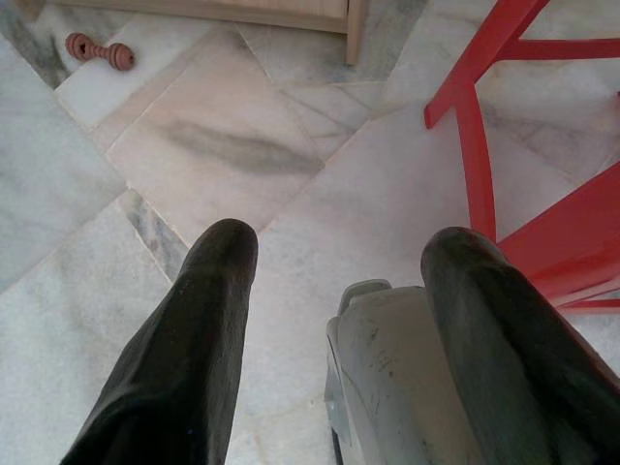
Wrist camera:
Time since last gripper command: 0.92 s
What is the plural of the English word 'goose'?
Geese
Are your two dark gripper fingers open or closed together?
Open, with a gap between them
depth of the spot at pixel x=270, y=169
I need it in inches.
Roughly 23.3 inches from the viewpoint.
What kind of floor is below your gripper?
It is a pale floor of polished, marble-like stone tiles.
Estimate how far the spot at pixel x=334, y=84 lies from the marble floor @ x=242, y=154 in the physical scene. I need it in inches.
Roughly 7.2 inches in a straight line.
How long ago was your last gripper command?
0.92 s ago
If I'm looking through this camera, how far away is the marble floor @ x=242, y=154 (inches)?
Maybe 23.7 inches.
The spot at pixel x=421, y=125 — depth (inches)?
23.4 inches, roughly.
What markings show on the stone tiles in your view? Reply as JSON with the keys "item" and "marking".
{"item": "stone tiles", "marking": "grey streaks and veins"}
